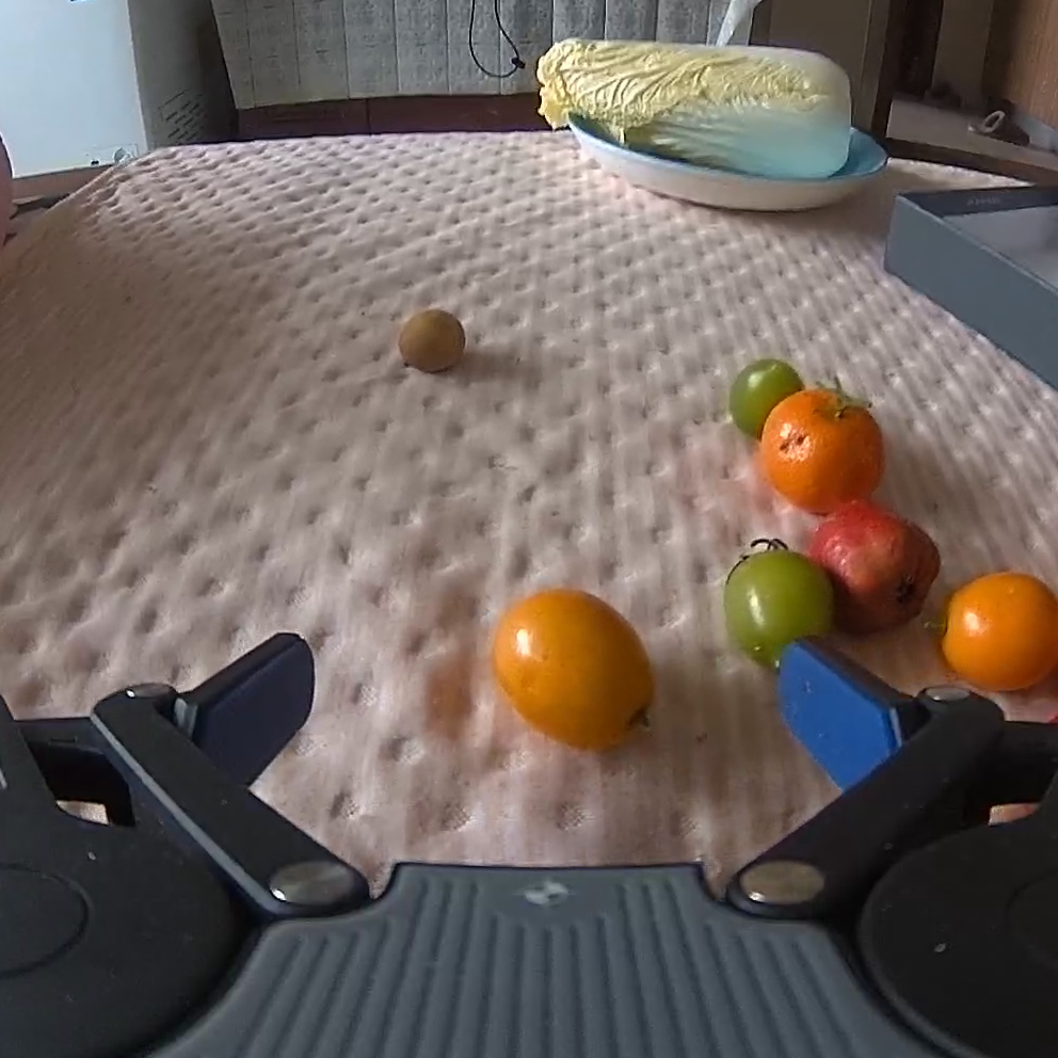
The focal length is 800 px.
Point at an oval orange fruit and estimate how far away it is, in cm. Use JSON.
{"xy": [572, 667], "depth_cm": 15.9}
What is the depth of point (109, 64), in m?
1.359
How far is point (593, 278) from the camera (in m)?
0.352
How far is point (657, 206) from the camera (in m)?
0.419
